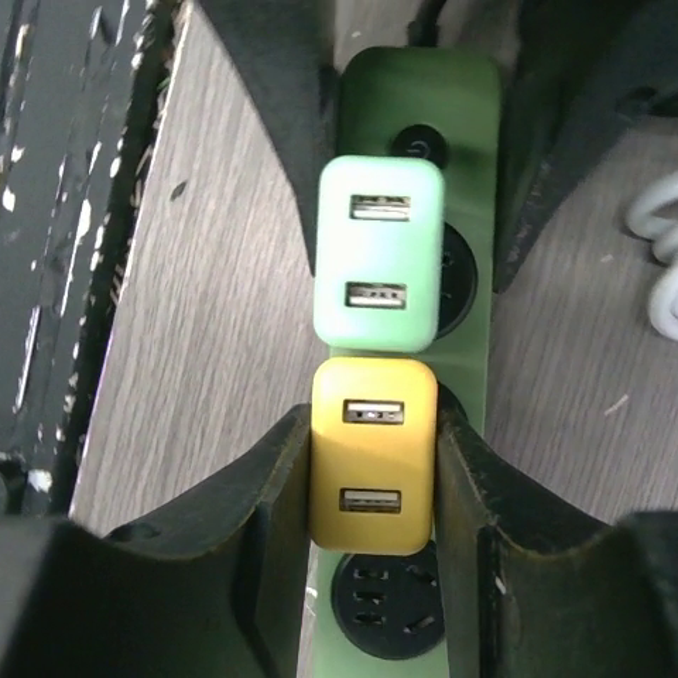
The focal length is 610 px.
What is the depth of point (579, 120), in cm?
13.0
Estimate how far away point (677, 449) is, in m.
0.204
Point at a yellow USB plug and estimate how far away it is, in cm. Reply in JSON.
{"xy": [372, 391], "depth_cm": 12.3}
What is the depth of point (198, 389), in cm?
21.6
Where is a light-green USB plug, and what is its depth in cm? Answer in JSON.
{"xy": [380, 222], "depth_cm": 12.2}
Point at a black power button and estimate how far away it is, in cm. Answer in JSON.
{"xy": [418, 141], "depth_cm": 17.0}
